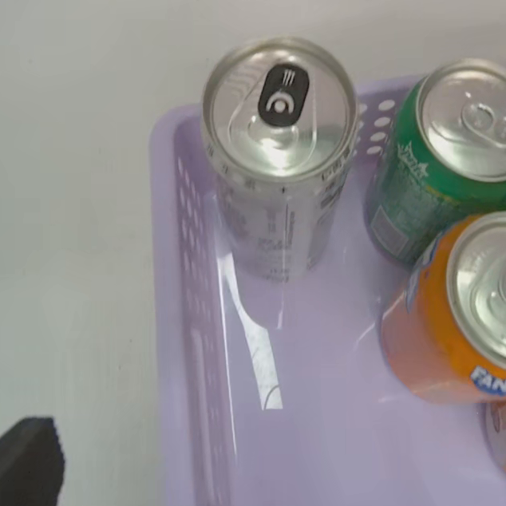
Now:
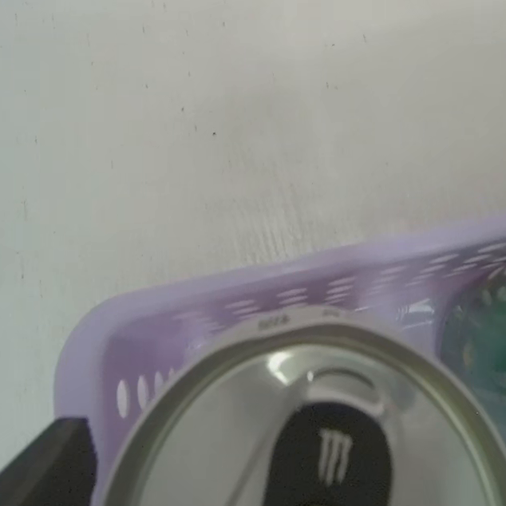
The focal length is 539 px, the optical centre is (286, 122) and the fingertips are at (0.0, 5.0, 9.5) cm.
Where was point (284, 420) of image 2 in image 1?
[269, 69]
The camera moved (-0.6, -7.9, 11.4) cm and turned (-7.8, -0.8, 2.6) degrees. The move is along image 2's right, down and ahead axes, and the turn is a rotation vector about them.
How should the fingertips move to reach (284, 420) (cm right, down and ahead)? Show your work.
In image 1: (269, 69)
Lens distortion: small
Corrected for the turn = (269, 69) rotated by (7.8, 0.8, -2.6) degrees = (272, -6)
Shift in y = -6 − 420 = -426 px
Pixels from centre = -6 − 122 = -128 px
Depth = (focal length × move down − pixels from centre × move ahead) / shift = (539 × (-7.9) − (-128) × 11.4) / (-426) = (-4258.1 − (-1459.2)) / (-426) = -2798.9 / (-426) = 6.6 cm
Right of the camera ≈ -0.1 cm
Down from the camera ≈ 3.4 cm
Offset = (right, down, depth) − fingertips = (-0.1, 3.4, 6.6) − (0.0, 5.0, 9.5) = (-0.1, -1.6, -2.9) cm
Between the fingers? no
